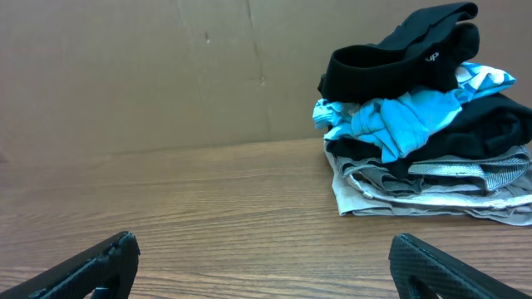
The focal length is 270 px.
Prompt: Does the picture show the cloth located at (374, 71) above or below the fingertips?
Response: above

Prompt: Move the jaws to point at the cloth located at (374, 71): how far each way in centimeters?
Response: 11.9 to the right; 2.7 up

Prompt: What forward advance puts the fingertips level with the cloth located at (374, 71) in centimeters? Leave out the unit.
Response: 23.0

